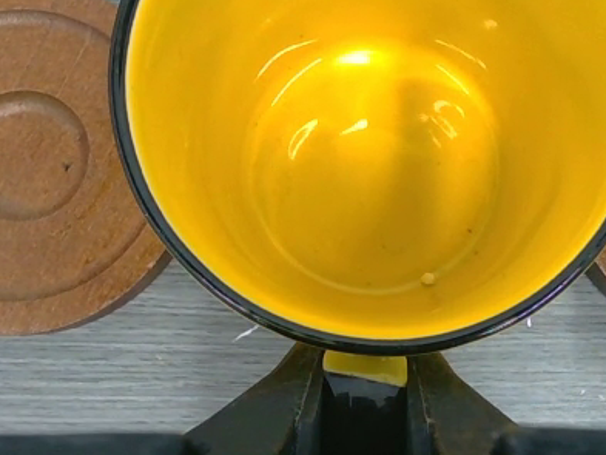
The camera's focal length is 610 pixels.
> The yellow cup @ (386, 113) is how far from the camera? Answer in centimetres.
15.0 centimetres.
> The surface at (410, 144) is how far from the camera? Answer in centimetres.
14.9 centimetres.
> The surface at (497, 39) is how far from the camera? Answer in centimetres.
12.8 centimetres.
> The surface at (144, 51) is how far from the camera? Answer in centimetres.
10.4 centimetres.
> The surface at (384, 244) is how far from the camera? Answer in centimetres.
14.7 centimetres.
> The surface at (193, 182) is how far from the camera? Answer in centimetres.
11.8 centimetres.
